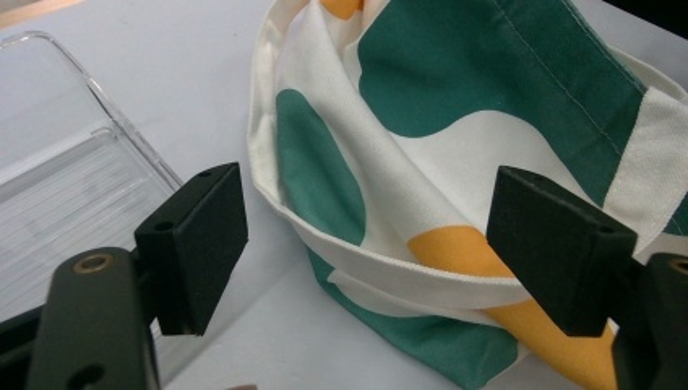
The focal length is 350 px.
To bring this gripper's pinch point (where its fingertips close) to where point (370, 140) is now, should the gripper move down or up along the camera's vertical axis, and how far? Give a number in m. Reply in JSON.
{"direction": "up", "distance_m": 0.025}

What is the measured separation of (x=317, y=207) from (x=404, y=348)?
0.297 ft

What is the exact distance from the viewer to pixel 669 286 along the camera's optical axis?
0.203ft

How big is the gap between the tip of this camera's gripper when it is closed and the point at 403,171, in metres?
0.082

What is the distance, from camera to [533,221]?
0.089m

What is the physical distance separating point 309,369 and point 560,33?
0.216m

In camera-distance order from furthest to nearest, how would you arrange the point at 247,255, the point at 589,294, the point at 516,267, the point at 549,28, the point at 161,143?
the point at 161,143 > the point at 247,255 > the point at 549,28 > the point at 516,267 > the point at 589,294

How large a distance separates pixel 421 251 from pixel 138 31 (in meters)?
0.317

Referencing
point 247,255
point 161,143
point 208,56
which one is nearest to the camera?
point 247,255

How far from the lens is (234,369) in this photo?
0.184 metres

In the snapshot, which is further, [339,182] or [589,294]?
[339,182]

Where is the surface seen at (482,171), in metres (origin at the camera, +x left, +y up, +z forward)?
(-0.086, 0.015, 0.218)

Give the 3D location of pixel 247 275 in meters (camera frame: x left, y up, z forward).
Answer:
(0.058, -0.048, 0.210)

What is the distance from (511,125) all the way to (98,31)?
35.3cm

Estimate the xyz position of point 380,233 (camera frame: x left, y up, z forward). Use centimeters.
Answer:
(-2.0, -2.1, 19.4)

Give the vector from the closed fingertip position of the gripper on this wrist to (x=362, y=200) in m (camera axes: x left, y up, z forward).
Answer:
(-0.006, -0.008, 0.089)

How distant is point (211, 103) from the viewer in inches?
10.95

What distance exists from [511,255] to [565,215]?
0.022 metres

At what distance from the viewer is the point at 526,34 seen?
0.619ft

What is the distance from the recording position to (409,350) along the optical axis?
0.189 metres

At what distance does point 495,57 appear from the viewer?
207mm

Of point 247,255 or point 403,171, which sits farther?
point 247,255

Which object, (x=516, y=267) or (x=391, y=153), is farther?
(x=391, y=153)

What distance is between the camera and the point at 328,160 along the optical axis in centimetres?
20.0

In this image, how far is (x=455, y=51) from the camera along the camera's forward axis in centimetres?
22.3

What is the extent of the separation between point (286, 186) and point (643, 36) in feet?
1.393

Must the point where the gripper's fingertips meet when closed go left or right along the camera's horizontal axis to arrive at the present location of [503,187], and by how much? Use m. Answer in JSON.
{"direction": "right", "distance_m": 0.041}
